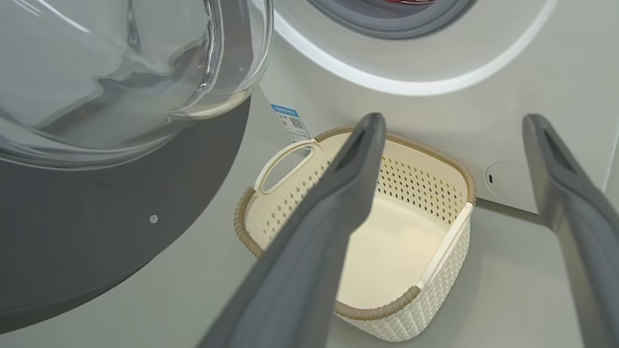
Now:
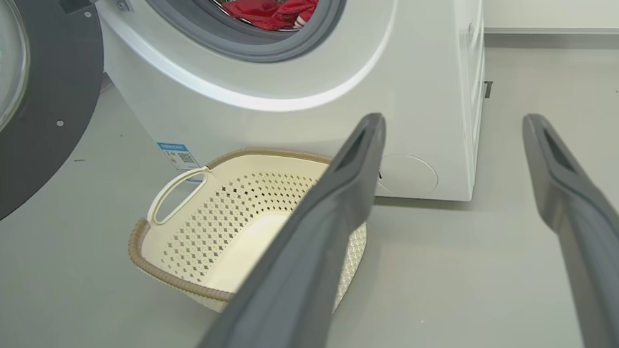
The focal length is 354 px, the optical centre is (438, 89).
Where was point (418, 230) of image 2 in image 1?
[527, 248]
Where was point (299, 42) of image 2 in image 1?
[429, 18]
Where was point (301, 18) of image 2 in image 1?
out of view
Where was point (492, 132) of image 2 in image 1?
out of view
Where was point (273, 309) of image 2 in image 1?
on the gripper
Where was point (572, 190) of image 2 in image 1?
on the gripper
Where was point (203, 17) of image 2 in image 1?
out of view
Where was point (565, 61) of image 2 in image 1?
out of view
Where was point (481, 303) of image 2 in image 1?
out of view
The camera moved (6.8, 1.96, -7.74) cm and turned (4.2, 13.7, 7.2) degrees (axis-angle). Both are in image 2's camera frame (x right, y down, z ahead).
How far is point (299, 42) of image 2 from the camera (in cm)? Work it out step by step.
Same point in image 1: (429, 18)
Lens distortion: small
Without the rotation = (429, 18) rotated by (-4.2, -13.7, -7.2) degrees = (335, 50)
Shift in x = 335 - 299 = 36 px
Pixels from centre = 335 - 438 = -103 px
Depth = (focal length × move right - pixels from centre × move ahead) / shift = (354 × 6.8 - (-103) × (-7.74)) / 36 = (2407.2 - 797.22) / 36 = 1609.98 / 36 = 44.7 cm
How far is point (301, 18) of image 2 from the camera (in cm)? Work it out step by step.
Same point in image 1: out of view, so can't triangulate
Depth ≈ 52.8 cm
